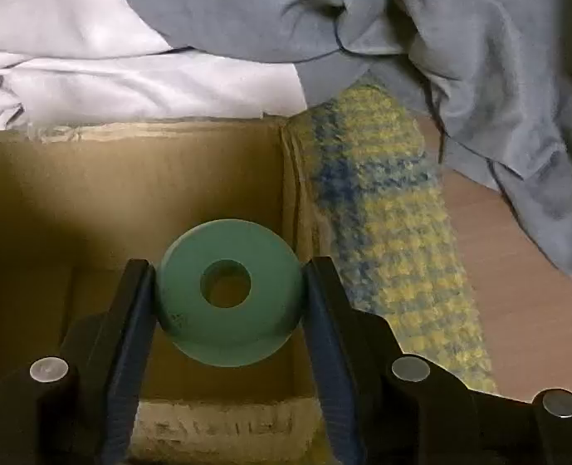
i need the depth for the surface at 15,363
I need it in cm. Digits only. Answer: 32.0
Which is further into the scene, the surface at 422,339 or the surface at 159,305? Answer: surface at 422,339
The surface at 111,258 nearer to the lens than the surface at 496,116? Yes or no? Answer: yes
Quick one: depth of the surface at 529,82 (cm)? Digits only. Answer: 39.1
So how far away from us is the surface at 127,188 in this picture (cm)? Digits only. Answer: 29.2
What's the straight distance from the surface at 496,116 over to the surface at 422,339 (cm)? Digits only. Answer: 19.8
How far apart are the surface at 127,188 and the surface at 159,305 in real space, point to point (cm)? Digits only. Answer: 19.2
